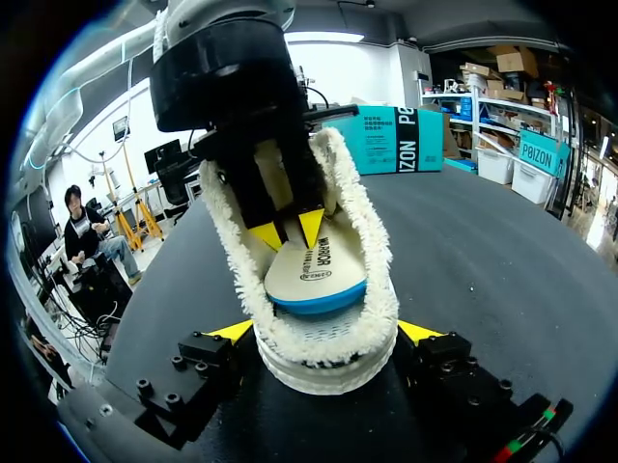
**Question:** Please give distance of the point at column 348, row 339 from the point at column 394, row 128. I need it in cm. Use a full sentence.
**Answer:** The point at column 348, row 339 and the point at column 394, row 128 sit about 40.9cm from each other.

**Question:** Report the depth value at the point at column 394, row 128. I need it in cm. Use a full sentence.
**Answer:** The estimated depth of the point at column 394, row 128 from the camera is 34.2cm.

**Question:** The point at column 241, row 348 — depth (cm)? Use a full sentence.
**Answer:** The z-distance from the camera to the point at column 241, row 348 is 8.5cm.

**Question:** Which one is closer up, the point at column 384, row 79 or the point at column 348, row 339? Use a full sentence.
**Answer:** For the point at column 384, row 79 versus the point at column 348, row 339, closer to the camera is the point at column 348, row 339.

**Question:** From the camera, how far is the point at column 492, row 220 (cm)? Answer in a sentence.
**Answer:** The distance between the camera and the point at column 492, row 220 comes out to 20.2cm.

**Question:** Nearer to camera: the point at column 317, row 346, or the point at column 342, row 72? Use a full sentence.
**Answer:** Of the point at column 317, row 346 and the point at column 342, row 72, the camera is closer to the point at column 317, row 346.

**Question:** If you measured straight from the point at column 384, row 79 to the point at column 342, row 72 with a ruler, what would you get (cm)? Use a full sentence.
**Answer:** The 3D distance between the point at column 384, row 79 and the point at column 342, row 72 comes to 78.5cm.

